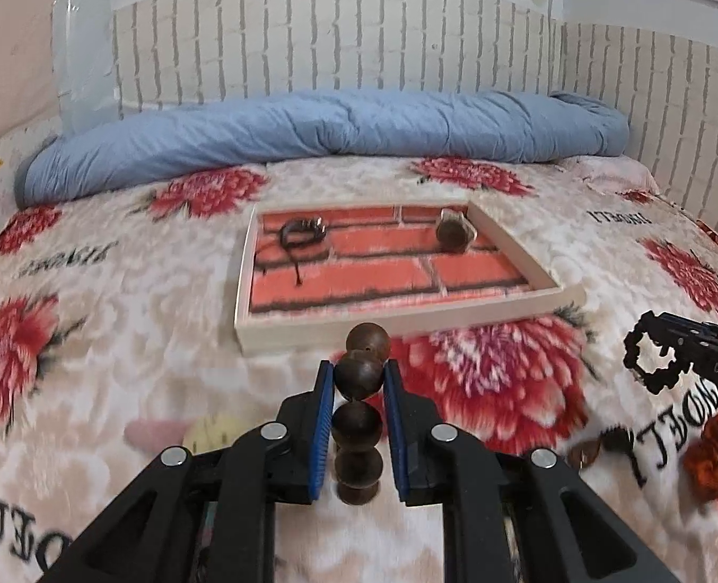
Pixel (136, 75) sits 30 in from the camera.
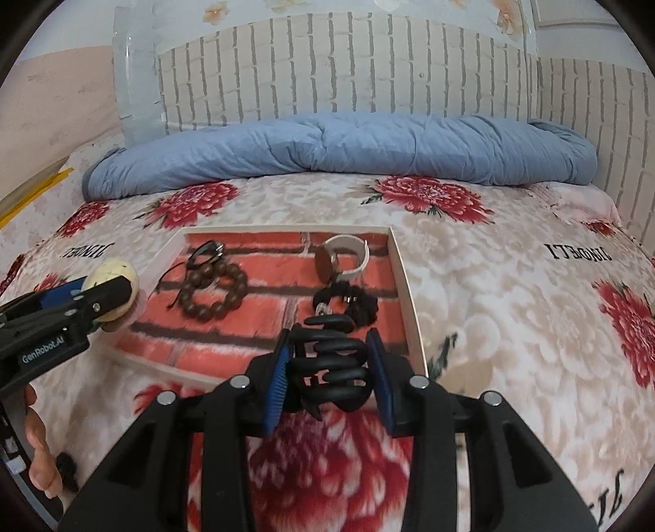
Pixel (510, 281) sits 11 in from the camera.
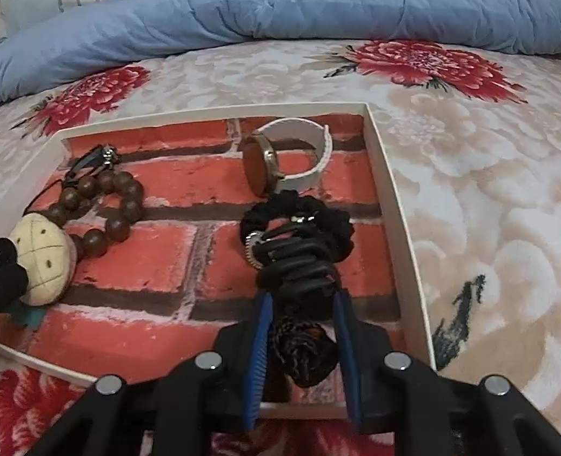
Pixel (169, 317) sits 7 in from the camera.
